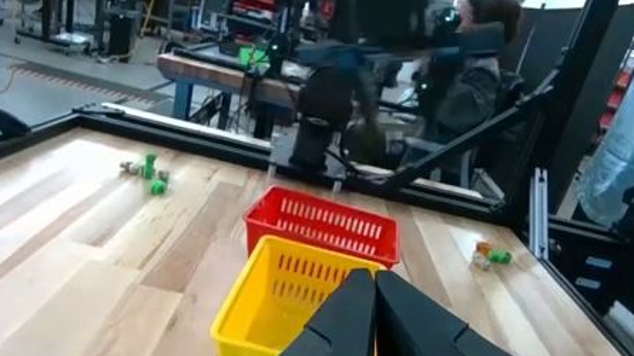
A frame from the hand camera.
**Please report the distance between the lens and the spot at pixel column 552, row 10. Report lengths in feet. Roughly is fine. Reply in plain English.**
12 ft from the camera.

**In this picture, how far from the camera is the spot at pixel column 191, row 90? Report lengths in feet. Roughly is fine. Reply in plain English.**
The depth is 6 ft.

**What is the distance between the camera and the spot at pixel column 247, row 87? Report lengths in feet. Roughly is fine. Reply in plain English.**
6 ft or so.

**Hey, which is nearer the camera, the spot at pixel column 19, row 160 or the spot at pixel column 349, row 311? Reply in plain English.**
Should be the spot at pixel column 349, row 311.

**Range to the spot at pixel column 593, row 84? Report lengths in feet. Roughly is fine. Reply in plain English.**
Maybe 11 ft.

